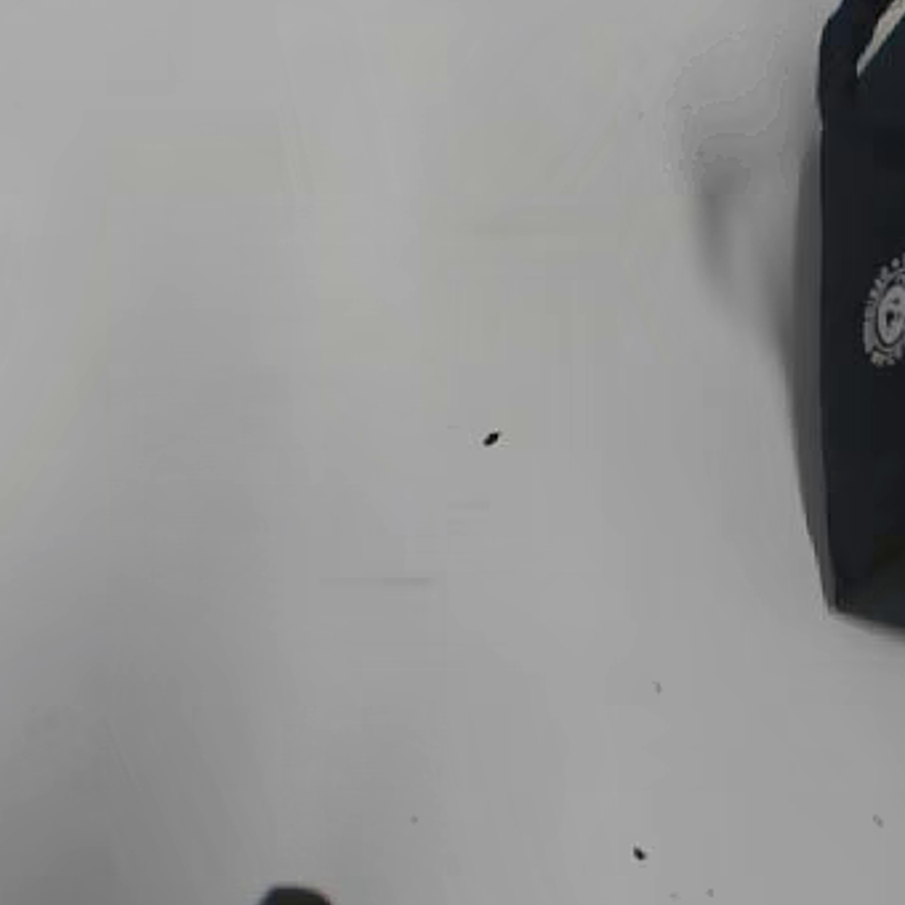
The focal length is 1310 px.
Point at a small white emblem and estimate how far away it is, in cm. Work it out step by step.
Position in the image: (893, 320)
Endpoints: (895, 259), (895, 363)
Size in the image = 363 - 259 = 104 px
Actual size ≈ 3.1 cm
Depth = focal length · actual size / size in the image = 1310 · 3.1 / 104 = 39.0 cm
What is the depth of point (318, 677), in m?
0.365
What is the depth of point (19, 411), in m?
0.419
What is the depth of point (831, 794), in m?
0.350
